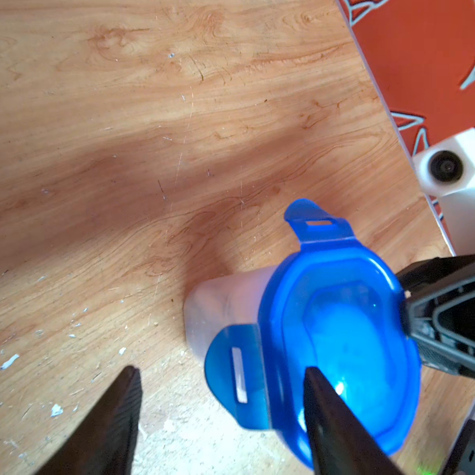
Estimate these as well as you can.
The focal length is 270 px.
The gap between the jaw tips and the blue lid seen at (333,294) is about 6 cm.
